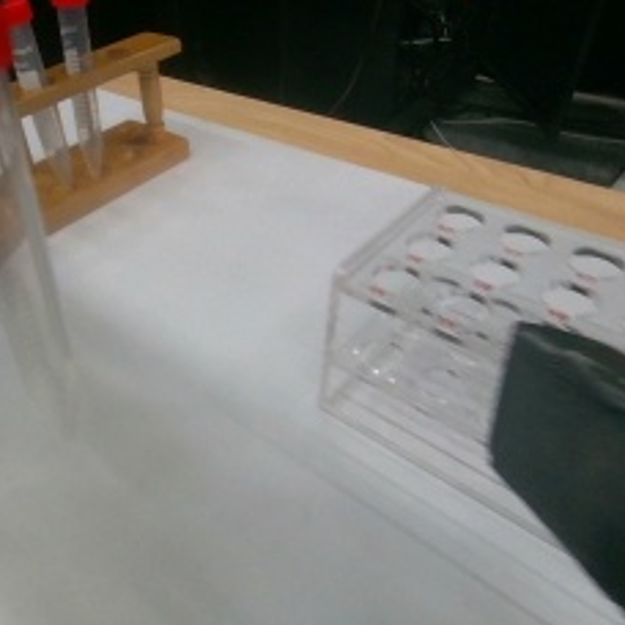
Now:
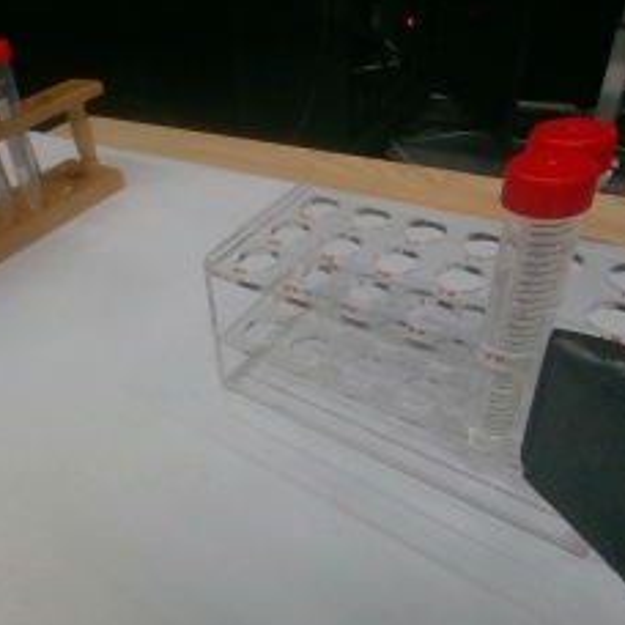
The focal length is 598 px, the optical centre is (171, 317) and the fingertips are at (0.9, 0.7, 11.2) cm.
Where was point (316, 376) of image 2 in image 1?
[442, 416]
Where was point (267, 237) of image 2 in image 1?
[403, 250]
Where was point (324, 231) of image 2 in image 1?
[471, 250]
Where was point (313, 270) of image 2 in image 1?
[461, 296]
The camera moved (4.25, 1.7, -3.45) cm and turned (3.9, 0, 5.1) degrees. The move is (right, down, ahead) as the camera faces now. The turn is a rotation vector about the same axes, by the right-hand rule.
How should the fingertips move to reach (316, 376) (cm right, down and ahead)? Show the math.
Match in image 1: (442, 416)
Lens distortion: small
With the camera's turn undone = (442, 416) rotated by (-3.9, 0, -5.1) degrees = (455, 433)
Shift in x = 455 - 316 = 139 px
Pixels from centre = 455 - 171 = 284 px
Depth = (focal length * move right - pixels from centre * move ahead) / shift = (598 * 4.25 - 284 * (-3.45)) / 139 = (2541.5 - (-979.8)) / 139 = 3521.3 / 139 = 25.3 cm
Right of the camera = (x - centre x) * depth / focal length = (316 - 171) * 25.3 / 598 = 6.1 cm
Down from the camera = (y - centre y) * depth / focal length = (376 - 317) * 25.3 / 598 = 2.5 cm
From the fingertips = (right, down, depth) - fingertips = (6.1, 2.5, 25.3) - (0.9, 0.7, 11.2) = (5.2, 1.8, 14.1) cm
Would closing now pinch that exact spot? no
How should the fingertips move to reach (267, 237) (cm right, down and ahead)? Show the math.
Match in image 1: (403, 250)
Lens distortion: small
With the camera's turn undone = (403, 250) rotated by (-3.9, 0, -5.1) degrees = (396, 271)
Shift in x = 396 - 267 = 129 px
Pixels from centre = 396 - 171 = 225 px
Depth = (focal length * move right - pixels from centre * move ahead) / shift = (598 * 4.25 - 225 * (-3.45)) / 129 = (2541.5 - (-776.25)) / 129 = 3317.75 / 129 = 25.7 cm
Right of the camera = (x - centre x) * depth / focal length = (267 - 171) * 25.7 / 598 = 4.1 cm
Down from the camera = (y - centre y) * depth / focal length = (237 - 317) * 25.7 / 598 = -3.4 cm
From the fingertips = (right, down, depth) - fingertips = (4.1, -3.4, 25.7) - (0.9, 0.7, 11.2) = (3.2, -4.1, 14.5) cm
Would closing now pinch that exact spot? no
